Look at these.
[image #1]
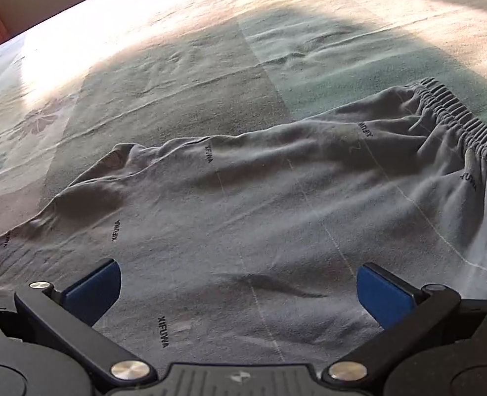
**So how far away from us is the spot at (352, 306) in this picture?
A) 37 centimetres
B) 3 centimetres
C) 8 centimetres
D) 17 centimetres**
D

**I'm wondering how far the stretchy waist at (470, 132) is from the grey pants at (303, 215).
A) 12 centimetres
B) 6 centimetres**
A

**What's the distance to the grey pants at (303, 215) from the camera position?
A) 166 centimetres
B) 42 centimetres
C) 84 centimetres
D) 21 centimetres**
D

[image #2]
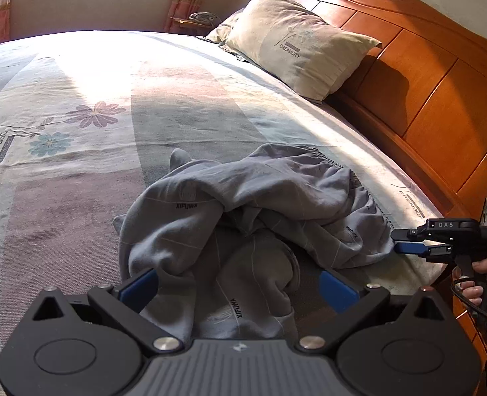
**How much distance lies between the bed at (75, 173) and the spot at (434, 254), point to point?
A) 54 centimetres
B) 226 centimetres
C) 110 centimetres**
A

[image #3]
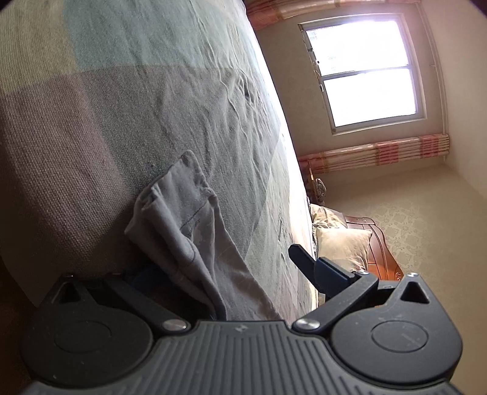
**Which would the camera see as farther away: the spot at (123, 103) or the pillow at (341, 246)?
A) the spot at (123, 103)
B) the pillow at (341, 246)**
B

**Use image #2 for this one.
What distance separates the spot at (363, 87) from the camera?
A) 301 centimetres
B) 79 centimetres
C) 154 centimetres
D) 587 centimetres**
B

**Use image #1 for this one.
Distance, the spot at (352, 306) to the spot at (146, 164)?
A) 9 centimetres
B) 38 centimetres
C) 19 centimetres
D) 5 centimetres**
C

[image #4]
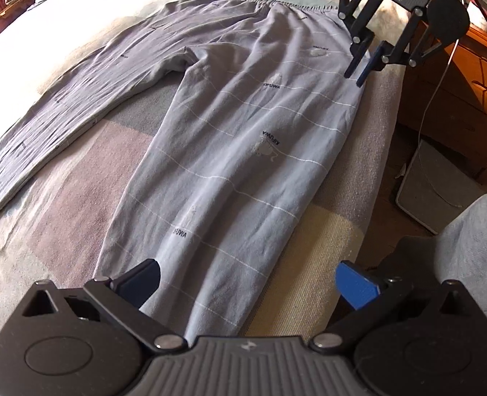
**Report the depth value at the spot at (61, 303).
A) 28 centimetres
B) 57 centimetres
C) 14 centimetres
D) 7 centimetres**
D

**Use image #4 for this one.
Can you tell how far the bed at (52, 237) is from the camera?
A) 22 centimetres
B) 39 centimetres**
A

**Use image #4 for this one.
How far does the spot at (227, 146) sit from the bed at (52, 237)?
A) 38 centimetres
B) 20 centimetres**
B

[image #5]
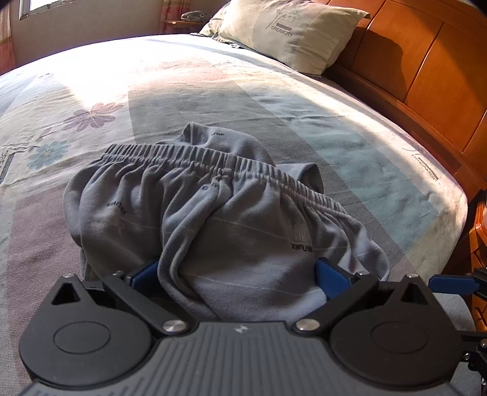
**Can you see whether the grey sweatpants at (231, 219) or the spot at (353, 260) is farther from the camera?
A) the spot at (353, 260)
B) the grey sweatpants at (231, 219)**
A

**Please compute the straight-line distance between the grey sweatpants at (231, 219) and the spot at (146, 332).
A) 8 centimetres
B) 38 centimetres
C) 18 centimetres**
A

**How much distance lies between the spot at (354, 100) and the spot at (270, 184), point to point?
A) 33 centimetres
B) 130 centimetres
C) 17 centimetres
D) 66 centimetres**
D

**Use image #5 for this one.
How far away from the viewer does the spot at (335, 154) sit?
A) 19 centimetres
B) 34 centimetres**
B

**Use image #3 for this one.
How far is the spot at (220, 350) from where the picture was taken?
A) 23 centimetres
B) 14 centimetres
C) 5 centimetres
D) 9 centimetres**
C

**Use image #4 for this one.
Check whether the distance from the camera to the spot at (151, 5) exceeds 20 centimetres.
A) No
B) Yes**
B

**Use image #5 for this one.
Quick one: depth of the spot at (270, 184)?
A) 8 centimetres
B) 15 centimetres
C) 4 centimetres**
B

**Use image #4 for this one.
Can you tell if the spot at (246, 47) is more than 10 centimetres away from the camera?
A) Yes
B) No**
A

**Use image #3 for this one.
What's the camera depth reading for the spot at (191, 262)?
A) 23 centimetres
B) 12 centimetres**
B

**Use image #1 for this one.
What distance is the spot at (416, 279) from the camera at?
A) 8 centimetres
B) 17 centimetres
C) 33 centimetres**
B

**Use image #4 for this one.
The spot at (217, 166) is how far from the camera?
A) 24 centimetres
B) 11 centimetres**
A

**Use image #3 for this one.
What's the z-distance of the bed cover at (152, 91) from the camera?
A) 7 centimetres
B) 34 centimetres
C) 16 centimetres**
C

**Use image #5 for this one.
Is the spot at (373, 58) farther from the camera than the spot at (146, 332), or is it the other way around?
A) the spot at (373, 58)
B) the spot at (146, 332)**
A

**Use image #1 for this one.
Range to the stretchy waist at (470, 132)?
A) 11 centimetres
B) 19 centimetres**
B

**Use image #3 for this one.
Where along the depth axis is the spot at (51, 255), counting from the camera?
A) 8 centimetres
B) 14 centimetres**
A

